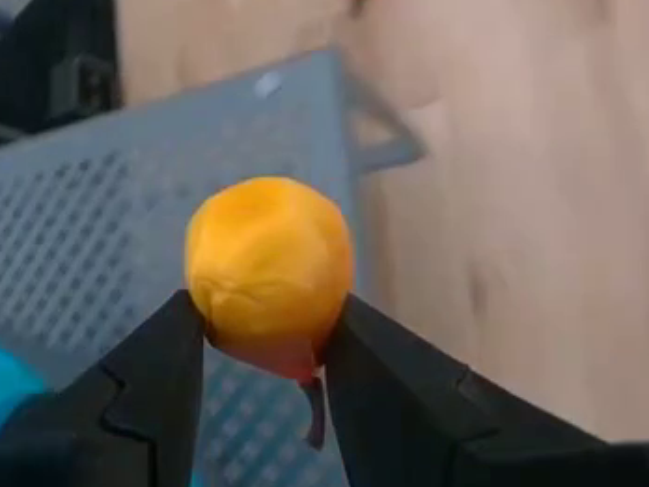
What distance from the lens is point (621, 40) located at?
1.129 ft

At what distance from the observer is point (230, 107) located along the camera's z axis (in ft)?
0.814

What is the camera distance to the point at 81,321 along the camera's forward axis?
26.5cm

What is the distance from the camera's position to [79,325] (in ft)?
0.872

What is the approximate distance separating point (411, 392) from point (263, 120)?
185 mm

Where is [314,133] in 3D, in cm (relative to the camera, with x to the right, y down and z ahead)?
(-0.5, -4.2, 23.2)

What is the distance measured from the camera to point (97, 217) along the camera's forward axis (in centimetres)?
26.9

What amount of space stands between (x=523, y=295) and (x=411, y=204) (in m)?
0.080

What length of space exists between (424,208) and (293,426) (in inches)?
7.47

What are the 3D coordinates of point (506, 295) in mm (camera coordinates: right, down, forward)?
(97, 28, 355)

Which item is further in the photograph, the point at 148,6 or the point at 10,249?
the point at 148,6

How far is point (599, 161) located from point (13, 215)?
308mm

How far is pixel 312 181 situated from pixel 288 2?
0.242m

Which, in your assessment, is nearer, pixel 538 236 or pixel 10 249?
pixel 10 249

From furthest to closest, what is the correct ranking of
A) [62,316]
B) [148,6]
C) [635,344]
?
[148,6] > [635,344] > [62,316]

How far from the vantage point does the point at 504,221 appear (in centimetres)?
35.8

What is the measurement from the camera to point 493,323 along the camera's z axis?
0.356m

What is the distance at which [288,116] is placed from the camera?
0.237 m

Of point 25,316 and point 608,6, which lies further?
point 608,6

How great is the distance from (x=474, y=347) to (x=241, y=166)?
185 mm

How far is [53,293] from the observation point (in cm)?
27.4

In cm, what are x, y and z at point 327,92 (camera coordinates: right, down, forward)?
(0.0, -5.8, 23.2)

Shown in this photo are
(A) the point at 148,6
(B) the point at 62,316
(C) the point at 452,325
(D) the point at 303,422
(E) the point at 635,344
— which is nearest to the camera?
(D) the point at 303,422
